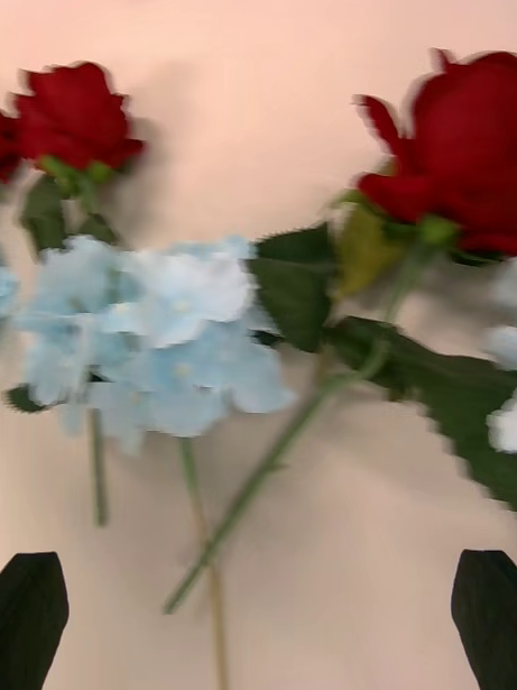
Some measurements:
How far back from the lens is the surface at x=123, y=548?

300 millimeters

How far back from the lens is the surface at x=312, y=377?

237 millimeters

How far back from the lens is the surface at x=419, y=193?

153 millimeters

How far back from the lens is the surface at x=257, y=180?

265 millimeters

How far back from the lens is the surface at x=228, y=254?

258 millimeters

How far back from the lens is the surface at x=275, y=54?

265 millimeters

